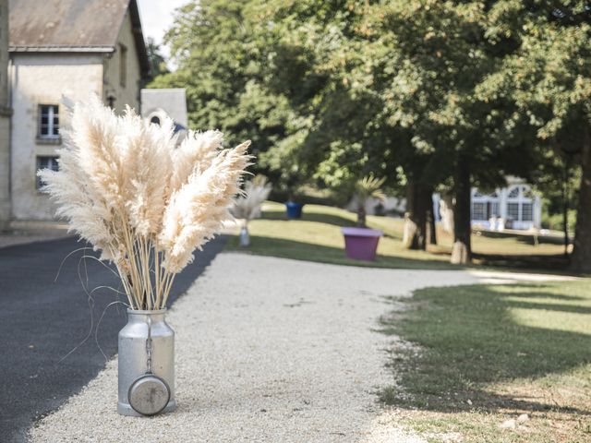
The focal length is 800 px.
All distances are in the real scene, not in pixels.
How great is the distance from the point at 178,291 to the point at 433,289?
4897 mm

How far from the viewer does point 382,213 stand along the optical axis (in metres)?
58.4

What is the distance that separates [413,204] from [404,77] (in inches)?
450

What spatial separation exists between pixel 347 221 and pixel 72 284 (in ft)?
99.4

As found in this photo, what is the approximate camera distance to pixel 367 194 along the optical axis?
25953mm

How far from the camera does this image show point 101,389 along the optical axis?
5.45m

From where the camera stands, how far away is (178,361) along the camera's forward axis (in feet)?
22.1

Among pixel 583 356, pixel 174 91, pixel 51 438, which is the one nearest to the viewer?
pixel 51 438

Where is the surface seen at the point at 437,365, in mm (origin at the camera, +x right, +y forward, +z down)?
(1224, 6914, 1240)

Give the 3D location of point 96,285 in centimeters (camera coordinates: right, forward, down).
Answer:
(-293, 1180, 95)

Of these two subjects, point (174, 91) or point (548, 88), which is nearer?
point (548, 88)

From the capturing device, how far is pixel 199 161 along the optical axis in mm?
4625

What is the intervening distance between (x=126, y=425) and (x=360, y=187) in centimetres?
2157

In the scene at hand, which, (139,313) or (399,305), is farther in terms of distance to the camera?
(399,305)

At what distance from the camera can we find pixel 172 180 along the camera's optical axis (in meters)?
4.64

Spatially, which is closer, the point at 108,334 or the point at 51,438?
the point at 51,438

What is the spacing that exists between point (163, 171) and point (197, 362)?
2.57 m

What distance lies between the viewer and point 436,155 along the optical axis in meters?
22.1

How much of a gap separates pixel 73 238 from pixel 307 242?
10.2 meters

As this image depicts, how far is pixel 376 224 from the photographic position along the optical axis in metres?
41.2

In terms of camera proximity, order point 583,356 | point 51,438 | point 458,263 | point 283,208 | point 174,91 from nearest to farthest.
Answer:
point 51,438 → point 583,356 → point 458,263 → point 174,91 → point 283,208

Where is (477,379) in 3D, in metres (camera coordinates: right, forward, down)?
(1.45, 6.35, 1.26)

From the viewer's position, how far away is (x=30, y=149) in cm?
2952
